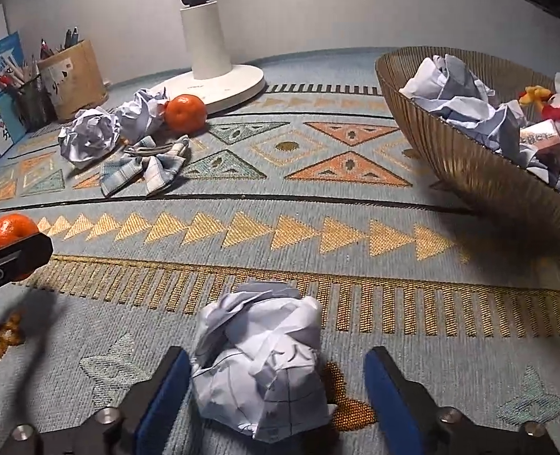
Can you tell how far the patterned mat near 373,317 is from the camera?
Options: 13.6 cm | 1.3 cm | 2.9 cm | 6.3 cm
13.6 cm
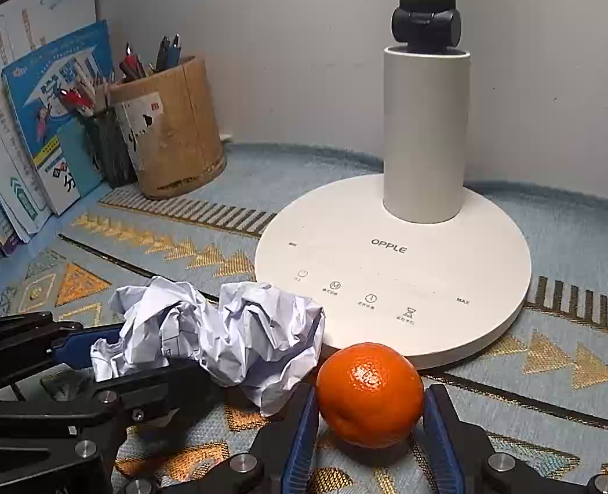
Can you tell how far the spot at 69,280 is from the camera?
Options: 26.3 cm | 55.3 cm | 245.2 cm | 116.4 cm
26.3 cm
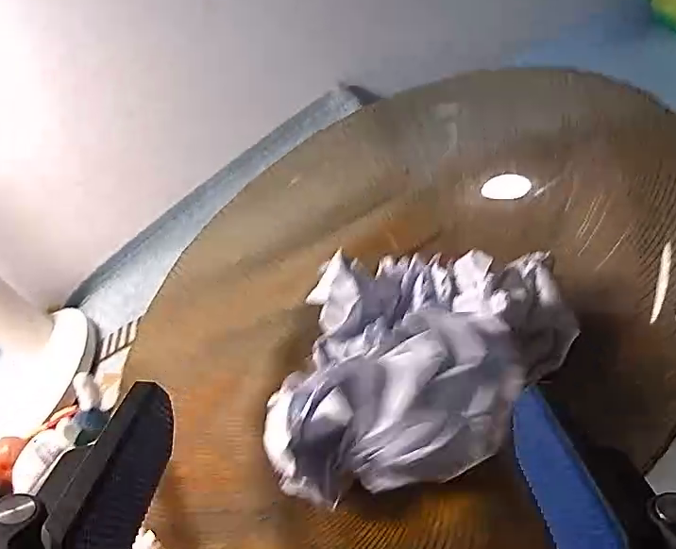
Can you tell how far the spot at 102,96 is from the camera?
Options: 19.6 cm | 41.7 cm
41.7 cm
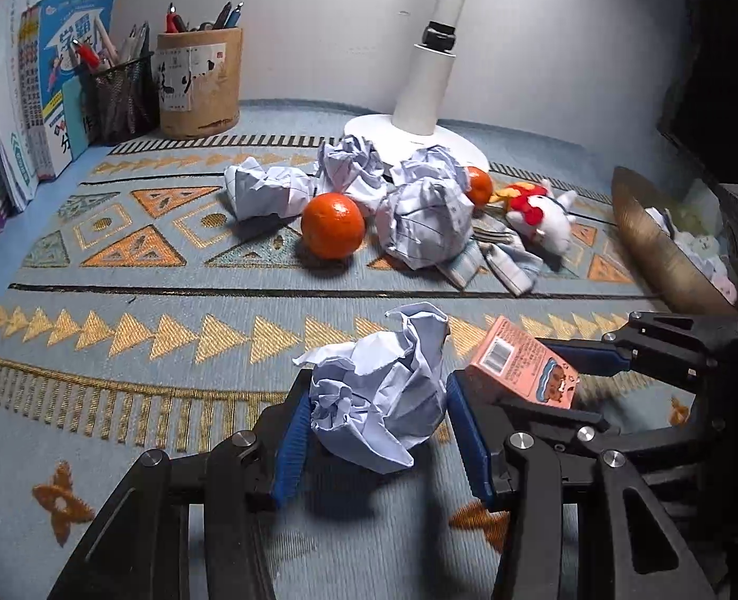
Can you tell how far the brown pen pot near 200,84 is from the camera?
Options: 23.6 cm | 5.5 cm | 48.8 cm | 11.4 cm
23.6 cm
